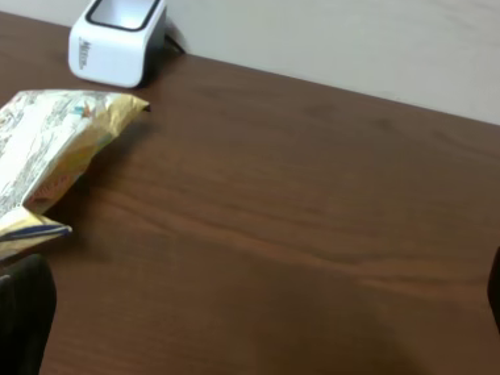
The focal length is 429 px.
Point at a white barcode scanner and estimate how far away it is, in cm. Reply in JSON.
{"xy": [117, 36], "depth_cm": 47.9}
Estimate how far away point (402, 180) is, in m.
0.444
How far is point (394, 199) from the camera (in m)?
0.414
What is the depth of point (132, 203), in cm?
34.6
